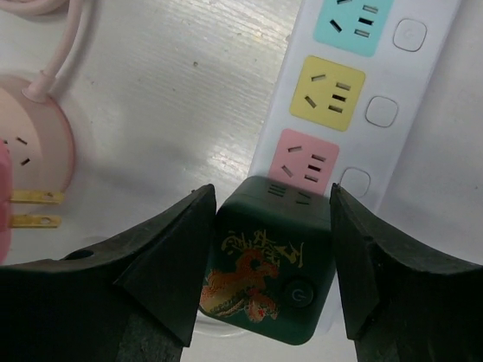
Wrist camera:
How wide does the dark green cube adapter measure? Reply in plain English.

roughly 5.2 centimeters

Determine whether the free pink socket or the dark green cube adapter is closer to the camera. Reply in plain English.

The dark green cube adapter is closer to the camera.

how far is it the free pink socket near (307, 162) to the dark green cube adapter near (269, 271)
Reply in plain English.

About 7.0 centimeters apart.

